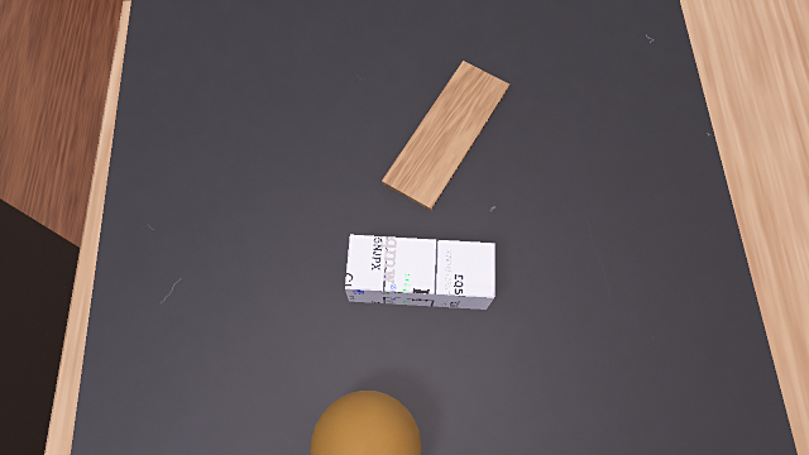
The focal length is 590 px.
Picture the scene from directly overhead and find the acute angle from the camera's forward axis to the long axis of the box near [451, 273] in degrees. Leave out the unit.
90
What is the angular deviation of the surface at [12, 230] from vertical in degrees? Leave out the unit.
0
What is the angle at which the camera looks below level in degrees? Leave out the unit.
70
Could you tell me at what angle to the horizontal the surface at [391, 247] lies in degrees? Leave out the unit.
0
